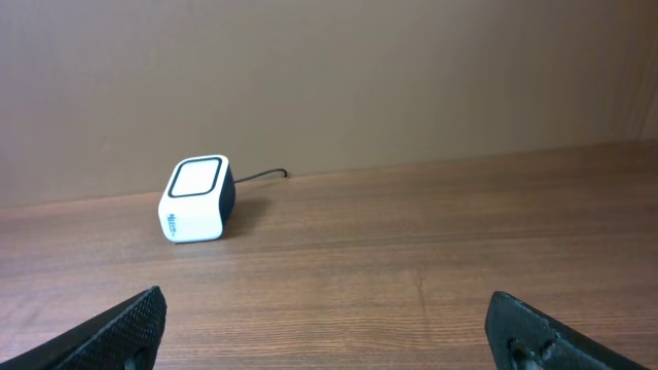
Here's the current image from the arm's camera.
Q1. What's the straight distance from the point at column 417, row 180 over to the point at column 348, row 41? [m] Digits only.
A1. 0.251

Q2. Which sits further from the lens, the point at column 391, row 346 or the point at column 147, row 239?
A2. point at column 147, row 239

Q3. i need the depth for the point at column 426, row 116
[m] Digits only.
A3. 0.579

Q4. how far is the point at column 391, row 346 from the point at column 147, row 239 in real life
[m] Digits only.
A4. 0.394

Q5. Tell me how far into the scene the point at column 590, row 183 sits, measured from the camera. [m] Digits only.
A5. 0.474

Q6. please estimate depth for the point at column 105, row 42
[m] Digits only.
A6. 0.544

Q7. How far back from the lens is the point at column 348, row 41? [m] Digits only.
A7. 0.529

Q8. what depth is the point at column 417, row 180 at
[m] Digits only.
A8. 0.552

